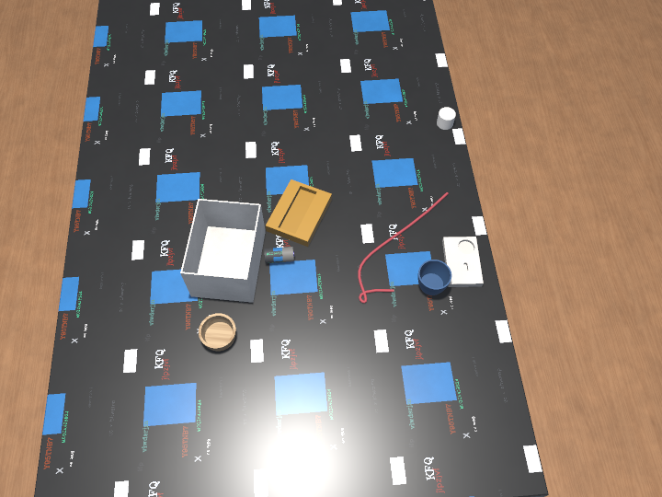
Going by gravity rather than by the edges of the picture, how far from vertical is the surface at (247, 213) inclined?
0°
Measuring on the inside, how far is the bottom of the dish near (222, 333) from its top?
0.021 m
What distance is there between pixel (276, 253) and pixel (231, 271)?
0.085 m
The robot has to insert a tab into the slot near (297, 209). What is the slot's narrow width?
0.034 m
